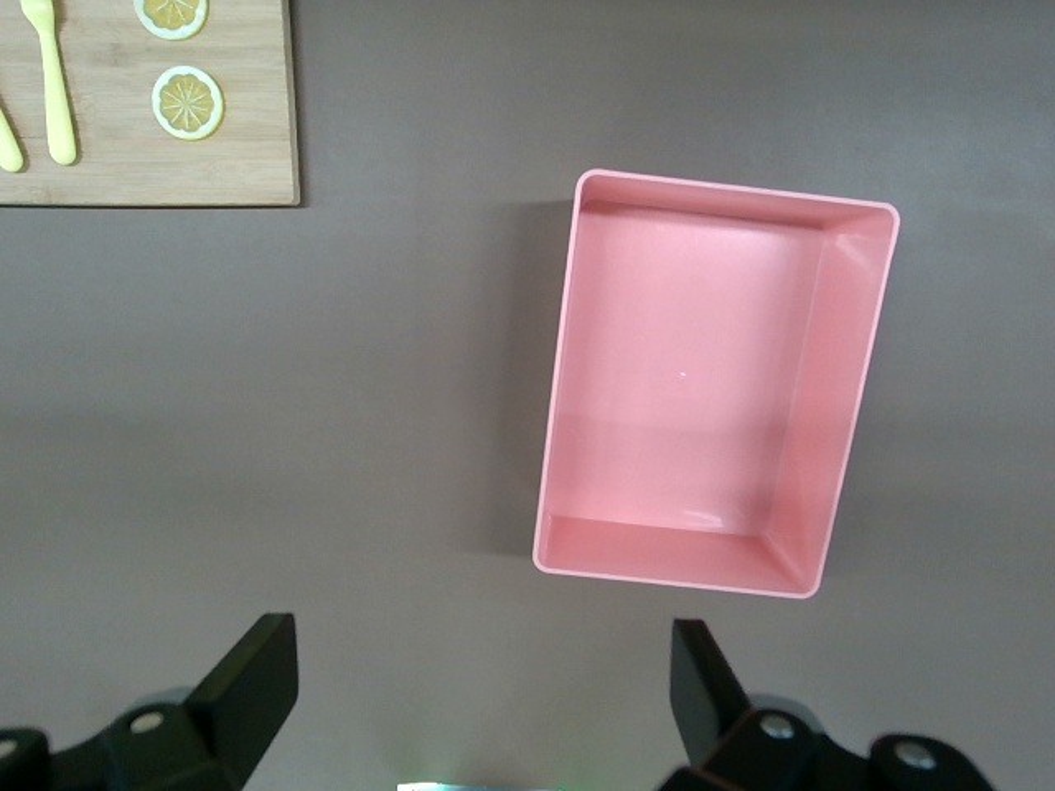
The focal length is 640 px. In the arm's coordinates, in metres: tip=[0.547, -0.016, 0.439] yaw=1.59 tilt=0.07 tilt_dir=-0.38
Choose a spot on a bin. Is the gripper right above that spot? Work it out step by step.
Bin: at (843, 397)
Where the gripper would land: (528, 376)
Gap right in the picture ≈ 0.258 m
Gap up in the picture ≈ -0.007 m
Picture right, in the arm's axes = (cos(yaw), sin(yaw)) = (cos(1.59), sin(1.59)) = (-0.019, 1.000)
Picture up, in the arm's axes = (-sin(yaw), cos(yaw)) = (-1.000, -0.019)
Move = gap right * picture right + gap up * picture up = 0.258 * (-0.019, 1.000) + (-0.007) * (-1.000, -0.019) = (0.002, 0.258) m
New position = tip + move = (0.547, -0.016) + (0.002, 0.258) = (0.549, 0.242) m
Distance to move = sqrt(0.002^2 + 0.258^2) = 0.258 m
Lined up (within 0.02 m)? 0.258 >= 0.02, so no
